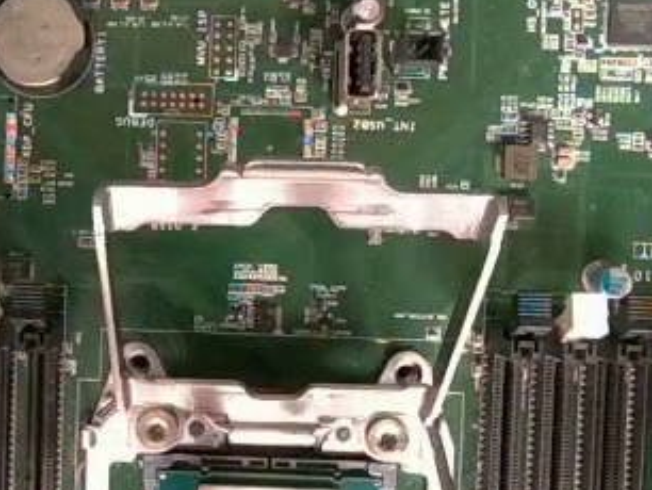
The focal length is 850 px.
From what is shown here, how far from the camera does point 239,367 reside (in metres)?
0.175

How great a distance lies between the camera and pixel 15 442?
0.550ft

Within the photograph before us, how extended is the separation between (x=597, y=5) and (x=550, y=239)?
0.049 metres

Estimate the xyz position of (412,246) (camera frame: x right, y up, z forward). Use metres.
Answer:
(0.017, 0.000, 0.179)

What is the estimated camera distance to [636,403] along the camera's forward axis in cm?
17.8

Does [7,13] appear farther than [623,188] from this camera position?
No

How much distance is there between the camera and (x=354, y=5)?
0.547ft

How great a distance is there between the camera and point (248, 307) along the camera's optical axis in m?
0.176

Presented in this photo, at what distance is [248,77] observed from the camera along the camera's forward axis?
176 millimetres

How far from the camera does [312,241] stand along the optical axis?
0.177 meters

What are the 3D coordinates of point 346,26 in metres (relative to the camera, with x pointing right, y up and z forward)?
(0.004, 0.044, 0.174)

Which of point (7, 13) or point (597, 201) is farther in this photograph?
point (597, 201)

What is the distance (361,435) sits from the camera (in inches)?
6.78

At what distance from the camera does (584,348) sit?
0.177 m

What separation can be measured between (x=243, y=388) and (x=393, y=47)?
76mm

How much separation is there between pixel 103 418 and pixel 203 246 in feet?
0.135

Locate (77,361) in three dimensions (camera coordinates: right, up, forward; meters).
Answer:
(-0.052, -0.024, 0.171)

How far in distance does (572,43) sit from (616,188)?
31 millimetres

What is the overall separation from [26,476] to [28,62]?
85 millimetres

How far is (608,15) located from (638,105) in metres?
0.019
